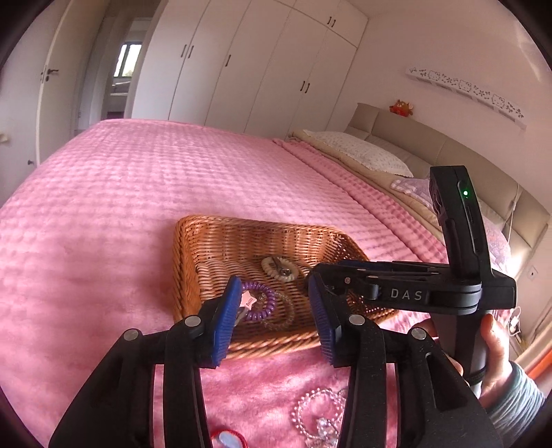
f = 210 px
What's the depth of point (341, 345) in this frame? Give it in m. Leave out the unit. 0.062
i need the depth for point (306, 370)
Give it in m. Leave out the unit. 0.200
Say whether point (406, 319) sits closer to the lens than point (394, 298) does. No
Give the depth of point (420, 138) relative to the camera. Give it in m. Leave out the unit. 1.214
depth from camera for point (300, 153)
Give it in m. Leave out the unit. 1.174
